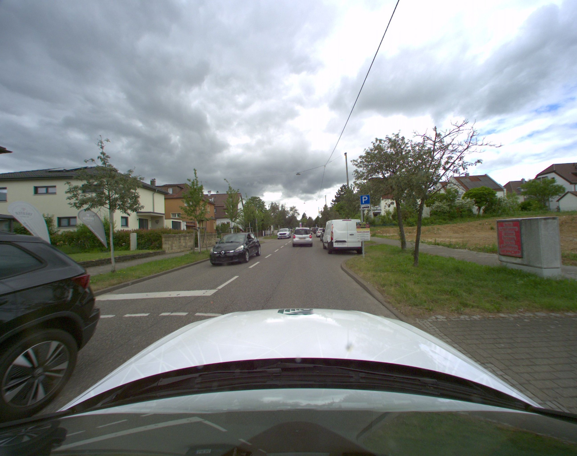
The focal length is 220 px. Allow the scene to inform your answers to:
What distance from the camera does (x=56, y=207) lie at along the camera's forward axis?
19509 mm

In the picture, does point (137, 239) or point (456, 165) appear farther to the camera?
point (137, 239)

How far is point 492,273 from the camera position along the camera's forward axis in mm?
5299

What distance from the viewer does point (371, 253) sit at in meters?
11.5

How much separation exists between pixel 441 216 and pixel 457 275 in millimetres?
44656

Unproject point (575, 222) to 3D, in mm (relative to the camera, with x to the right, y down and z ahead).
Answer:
(23816, -361, 18197)

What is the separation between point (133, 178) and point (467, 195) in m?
57.1

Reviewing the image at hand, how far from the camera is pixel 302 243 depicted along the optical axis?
55.6ft

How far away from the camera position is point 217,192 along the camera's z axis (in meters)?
52.1

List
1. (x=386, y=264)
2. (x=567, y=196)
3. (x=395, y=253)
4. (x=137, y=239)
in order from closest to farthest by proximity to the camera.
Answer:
(x=386, y=264), (x=395, y=253), (x=137, y=239), (x=567, y=196)

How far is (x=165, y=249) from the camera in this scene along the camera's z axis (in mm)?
14922

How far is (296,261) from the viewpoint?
983 cm

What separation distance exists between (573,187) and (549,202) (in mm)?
5466

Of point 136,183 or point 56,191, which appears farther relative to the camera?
point 56,191

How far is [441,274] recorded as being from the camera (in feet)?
18.4

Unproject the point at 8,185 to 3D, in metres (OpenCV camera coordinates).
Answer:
(-25.65, -3.70, 19.51)

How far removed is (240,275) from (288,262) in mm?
2927

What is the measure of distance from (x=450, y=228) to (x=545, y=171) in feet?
168

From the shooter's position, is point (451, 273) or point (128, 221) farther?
point (128, 221)

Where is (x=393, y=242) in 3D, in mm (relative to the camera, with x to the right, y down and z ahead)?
(7842, 1192, 16869)

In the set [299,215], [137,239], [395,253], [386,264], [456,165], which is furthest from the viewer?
[299,215]

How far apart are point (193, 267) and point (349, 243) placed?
25.9ft

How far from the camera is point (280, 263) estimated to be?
963 centimetres
